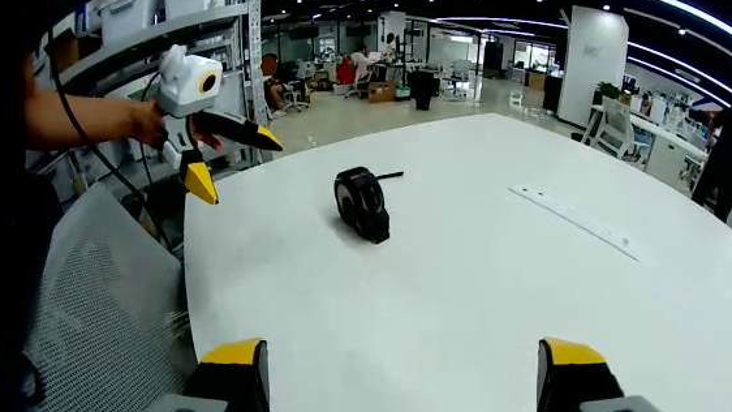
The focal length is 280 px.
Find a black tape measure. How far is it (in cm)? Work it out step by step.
Position in the image: (358, 194)
Endpoints: (352, 168), (369, 240)
Span in the image = sqrt((369 - 352)^2 + (240 - 168)^2) = 74 px
True span ≈ 10.2 cm
Depth = focal length * true span / span in the image = 280 * 10.2 / 74 = 38.6 cm
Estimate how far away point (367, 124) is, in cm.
349.8
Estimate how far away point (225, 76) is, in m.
0.891
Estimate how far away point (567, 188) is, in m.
0.540
